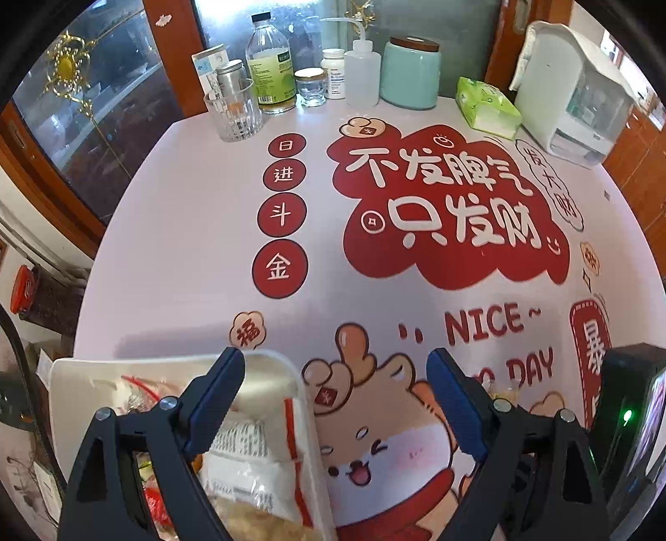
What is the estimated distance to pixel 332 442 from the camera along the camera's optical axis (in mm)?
165

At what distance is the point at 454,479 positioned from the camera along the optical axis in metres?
0.141

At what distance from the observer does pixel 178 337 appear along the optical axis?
0.679 feet

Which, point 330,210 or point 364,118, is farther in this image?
point 364,118

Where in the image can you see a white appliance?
[573, 91]

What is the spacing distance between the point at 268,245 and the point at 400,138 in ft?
0.811

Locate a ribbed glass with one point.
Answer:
[234, 112]

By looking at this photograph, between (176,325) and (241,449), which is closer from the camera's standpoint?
(241,449)

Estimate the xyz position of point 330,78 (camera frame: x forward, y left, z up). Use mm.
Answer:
(356, 4, 332)

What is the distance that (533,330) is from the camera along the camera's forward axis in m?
0.195

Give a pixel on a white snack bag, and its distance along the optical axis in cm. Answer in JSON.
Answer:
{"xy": [250, 455], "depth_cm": 11.0}

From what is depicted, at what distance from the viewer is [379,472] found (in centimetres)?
15.1

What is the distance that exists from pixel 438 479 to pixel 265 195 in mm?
332

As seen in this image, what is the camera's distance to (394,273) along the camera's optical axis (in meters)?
0.229

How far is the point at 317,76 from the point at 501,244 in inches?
14.86

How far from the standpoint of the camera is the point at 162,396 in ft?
0.522

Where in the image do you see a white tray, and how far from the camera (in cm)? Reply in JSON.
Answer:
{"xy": [125, 367], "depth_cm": 12.4}

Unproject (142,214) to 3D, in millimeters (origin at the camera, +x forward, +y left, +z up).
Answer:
(288, 270, 83)

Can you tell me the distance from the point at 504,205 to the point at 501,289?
0.411ft

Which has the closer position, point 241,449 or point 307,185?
point 241,449

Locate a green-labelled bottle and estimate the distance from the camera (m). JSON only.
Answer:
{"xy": [269, 66], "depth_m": 0.293}

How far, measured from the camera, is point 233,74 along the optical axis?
1.010 ft

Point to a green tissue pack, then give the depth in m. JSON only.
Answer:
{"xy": [487, 105], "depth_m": 0.309}
